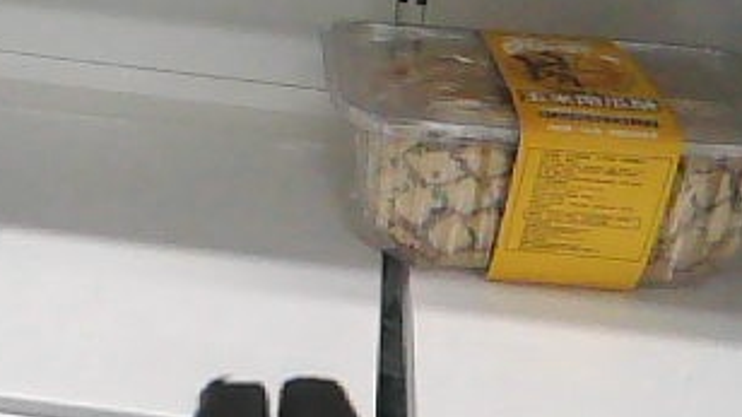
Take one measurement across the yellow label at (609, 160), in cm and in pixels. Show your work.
Physical size ~ 7.1 cm
Edges: (516, 160), (678, 160)
Size in pixels = 678 - 516 = 162 px
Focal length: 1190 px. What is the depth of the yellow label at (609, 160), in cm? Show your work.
Depth = focal length * physical size / size in pixels = 1190 * 7.1 / 162 = 52.2 cm
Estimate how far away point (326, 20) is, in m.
0.758
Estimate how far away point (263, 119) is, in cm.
76.4
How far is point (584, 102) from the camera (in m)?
0.562
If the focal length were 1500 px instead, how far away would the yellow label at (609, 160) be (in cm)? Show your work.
Depth = focal length * physical size / size in pixels = 1500 * 7.1 / 162 = 65.7 cm
